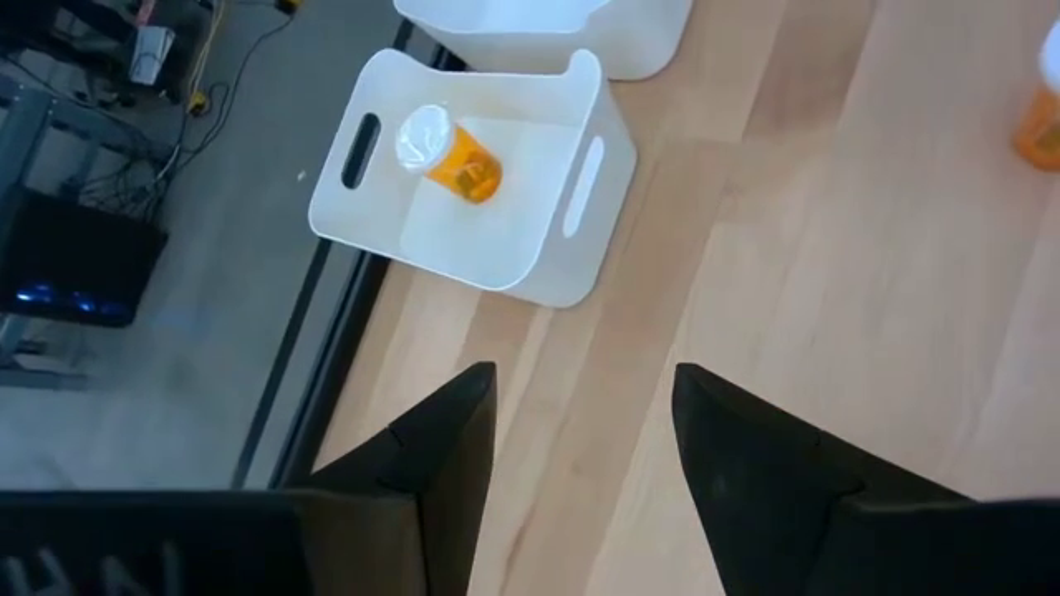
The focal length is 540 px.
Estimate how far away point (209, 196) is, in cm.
242.3
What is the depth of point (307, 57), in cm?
230.2
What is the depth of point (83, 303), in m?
2.203
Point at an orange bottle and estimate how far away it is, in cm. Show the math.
Location: (449, 151)
Edges: (405, 121), (489, 198)
Apparent size = √((489 - 405)² + (198 - 121)²) = 114 px
Actual size ≈ 7.8 cm
Distance from the camera = focal length × actual size / apparent size = 540 × 7.8 / 114 = 36.9 cm
